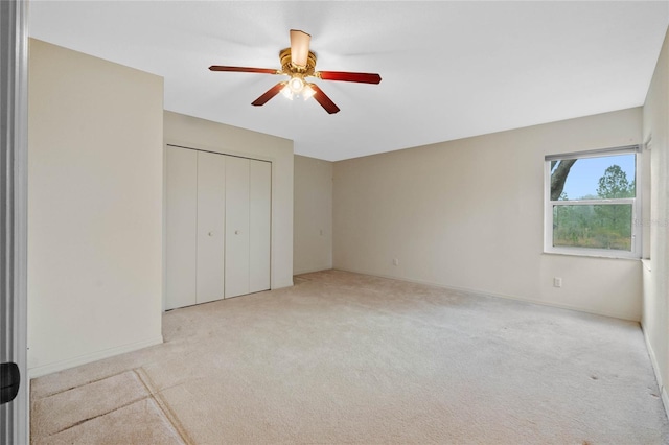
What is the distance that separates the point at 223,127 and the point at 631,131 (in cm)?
493

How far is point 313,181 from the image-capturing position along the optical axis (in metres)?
6.38

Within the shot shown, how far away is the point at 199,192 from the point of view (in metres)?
3.98

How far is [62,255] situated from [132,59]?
1656 millimetres

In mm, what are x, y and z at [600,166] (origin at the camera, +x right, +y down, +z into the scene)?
(3247, -682, 3697)

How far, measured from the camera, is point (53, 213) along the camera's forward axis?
2275mm

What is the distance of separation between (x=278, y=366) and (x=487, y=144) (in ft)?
13.6

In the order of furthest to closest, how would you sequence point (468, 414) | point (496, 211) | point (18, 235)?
point (496, 211), point (468, 414), point (18, 235)

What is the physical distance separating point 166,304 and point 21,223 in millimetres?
3525

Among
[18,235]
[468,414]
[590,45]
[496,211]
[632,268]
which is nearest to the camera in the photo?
[18,235]

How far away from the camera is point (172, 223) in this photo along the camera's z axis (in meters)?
3.74

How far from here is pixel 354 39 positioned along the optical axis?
2145mm

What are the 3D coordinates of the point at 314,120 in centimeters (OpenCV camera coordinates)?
(-27, -133, 396)

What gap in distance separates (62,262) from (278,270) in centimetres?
285

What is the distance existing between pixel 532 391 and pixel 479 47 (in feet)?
8.07

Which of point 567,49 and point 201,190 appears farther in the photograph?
point 201,190

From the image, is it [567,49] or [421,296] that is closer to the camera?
[567,49]

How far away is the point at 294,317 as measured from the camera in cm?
352

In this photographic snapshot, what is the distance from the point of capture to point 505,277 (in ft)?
14.3

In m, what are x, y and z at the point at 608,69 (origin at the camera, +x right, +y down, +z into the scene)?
(2.29, -1.28, 2.53)

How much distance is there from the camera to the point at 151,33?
6.99ft

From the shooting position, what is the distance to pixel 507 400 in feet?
6.40

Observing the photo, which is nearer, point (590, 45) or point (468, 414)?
point (468, 414)
